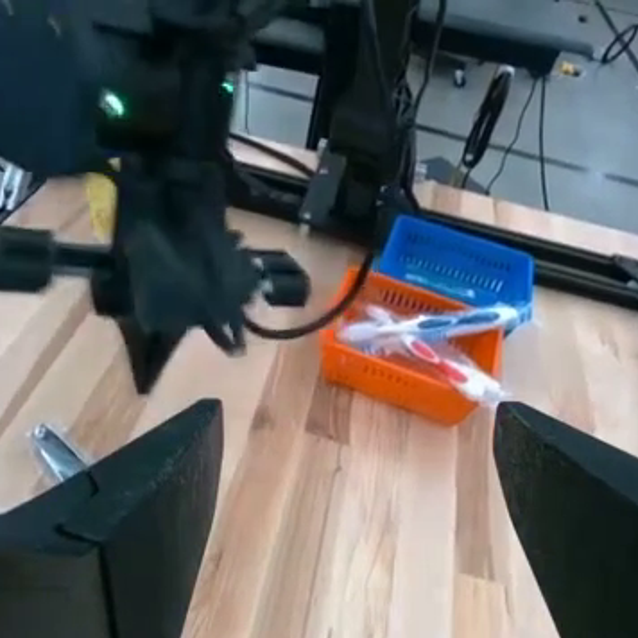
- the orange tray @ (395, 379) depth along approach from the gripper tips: 34 cm
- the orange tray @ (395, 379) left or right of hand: right
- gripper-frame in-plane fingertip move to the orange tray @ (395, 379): 6 cm right and 16 cm down
